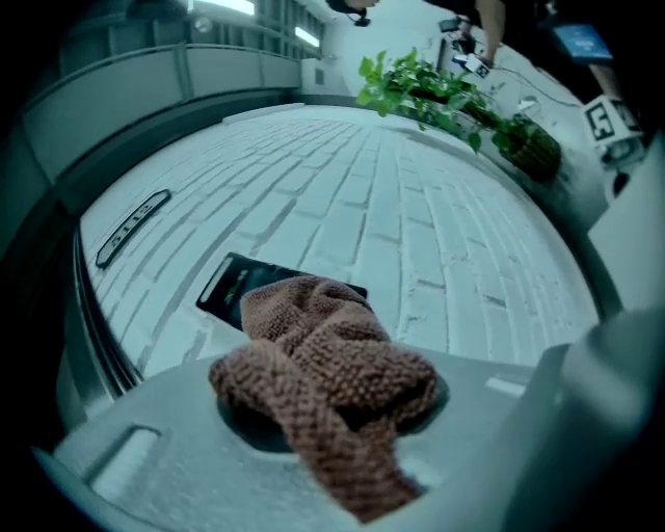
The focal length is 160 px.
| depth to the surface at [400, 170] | 0.384 metres |
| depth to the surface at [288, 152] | 0.413 metres |
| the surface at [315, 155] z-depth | 0.401 metres |
